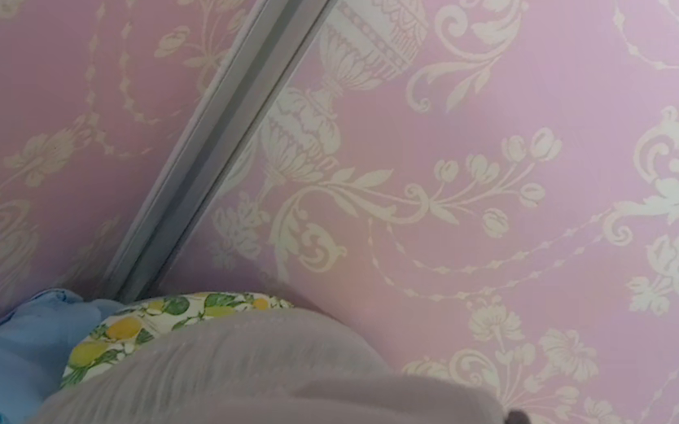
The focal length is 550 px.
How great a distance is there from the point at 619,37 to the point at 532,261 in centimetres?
17.8

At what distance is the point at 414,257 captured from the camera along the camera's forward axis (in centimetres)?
47.3

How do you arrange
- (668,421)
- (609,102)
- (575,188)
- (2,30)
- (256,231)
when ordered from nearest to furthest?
(2,30), (609,102), (575,188), (668,421), (256,231)

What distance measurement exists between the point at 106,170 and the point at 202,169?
0.082 metres

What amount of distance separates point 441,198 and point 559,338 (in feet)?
0.474

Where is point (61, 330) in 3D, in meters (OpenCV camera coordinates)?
(-0.198, 0.079, 0.516)

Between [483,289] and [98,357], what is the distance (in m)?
0.281

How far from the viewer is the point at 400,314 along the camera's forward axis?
0.506 metres

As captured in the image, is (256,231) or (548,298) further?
(256,231)

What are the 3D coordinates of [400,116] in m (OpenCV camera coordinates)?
(0.048, -0.068, 0.423)

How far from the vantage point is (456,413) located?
3.50 inches

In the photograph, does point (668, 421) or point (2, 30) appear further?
point (668, 421)

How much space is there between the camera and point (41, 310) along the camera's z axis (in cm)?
51.7

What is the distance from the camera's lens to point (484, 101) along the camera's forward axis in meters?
0.381

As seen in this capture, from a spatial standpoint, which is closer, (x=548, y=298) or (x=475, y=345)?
(x=548, y=298)

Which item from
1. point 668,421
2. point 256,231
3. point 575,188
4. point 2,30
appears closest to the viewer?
point 2,30

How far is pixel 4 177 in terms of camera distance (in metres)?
0.354

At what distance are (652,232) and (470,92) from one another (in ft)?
0.536

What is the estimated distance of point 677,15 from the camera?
0.288 m

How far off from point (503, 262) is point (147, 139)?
276 mm

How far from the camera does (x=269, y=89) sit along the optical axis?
44.5 centimetres

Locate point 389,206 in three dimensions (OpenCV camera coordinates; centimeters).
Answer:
(4.4, -0.5, 46.3)

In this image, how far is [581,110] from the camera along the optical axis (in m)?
0.346
